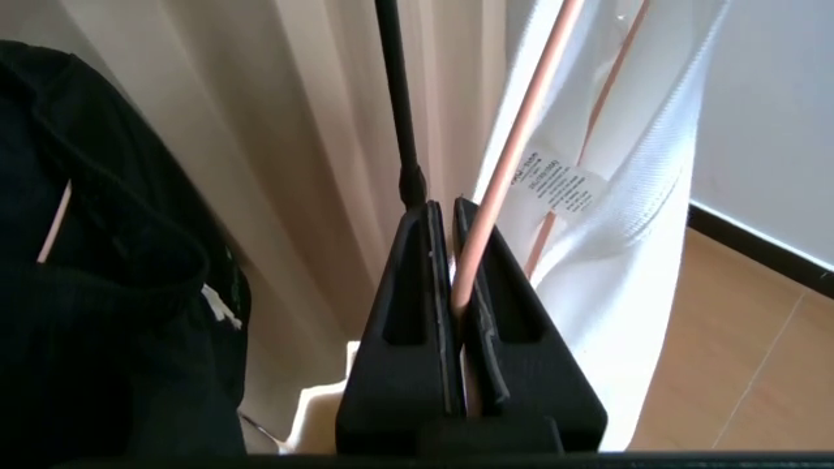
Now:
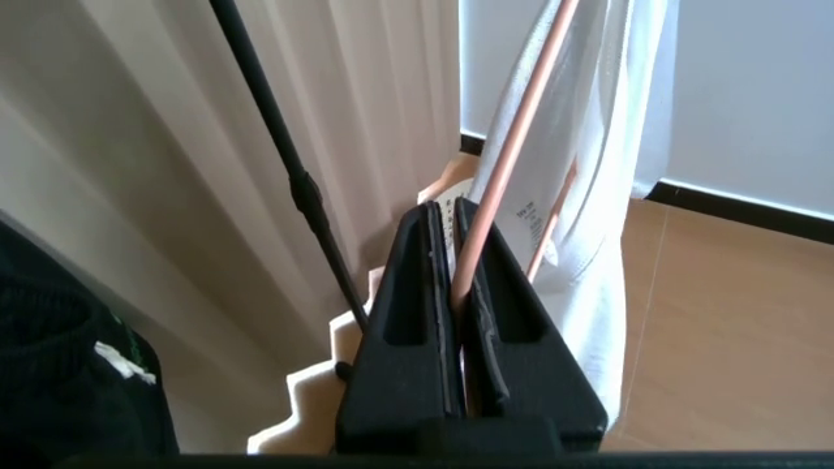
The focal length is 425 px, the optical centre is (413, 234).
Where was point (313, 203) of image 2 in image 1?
[420, 201]
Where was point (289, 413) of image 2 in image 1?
[344, 378]
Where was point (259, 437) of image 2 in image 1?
[312, 391]
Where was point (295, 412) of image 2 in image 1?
[349, 379]
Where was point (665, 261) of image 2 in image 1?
[784, 349]
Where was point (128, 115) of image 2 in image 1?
[277, 80]
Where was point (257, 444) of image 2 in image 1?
[307, 400]
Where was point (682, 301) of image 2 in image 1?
[793, 401]
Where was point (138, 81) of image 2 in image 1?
[293, 51]
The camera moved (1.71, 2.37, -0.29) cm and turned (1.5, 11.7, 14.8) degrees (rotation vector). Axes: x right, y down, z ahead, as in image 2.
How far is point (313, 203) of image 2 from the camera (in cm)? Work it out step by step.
Match in image 1: (420, 201)
Lens distortion: small
Without the rotation = (420, 201) rotated by (-1.5, -11.7, -14.8) degrees = (326, 222)
Shift in y = 222 - 203 = 19 px
Pixels from centre = 222 - 234 = -12 px
Depth = (focal length * move down - pixels from centre * move ahead) / shift = (425 * 2.37 - (-12) * (-0.29)) / 19 = (1007.25 - 3.48) / 19 = 1003.77 / 19 = 52.8 cm
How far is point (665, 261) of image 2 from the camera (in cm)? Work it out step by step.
Match in image 1: (784, 349)
Lens distortion: small
Without the rotation = (784, 349) rotated by (-1.5, -11.7, -14.8) degrees = (669, 269)
Shift in y = 269 - 261 = 8 px, too small to triangulate
Depth by eye ~ 127.5 cm
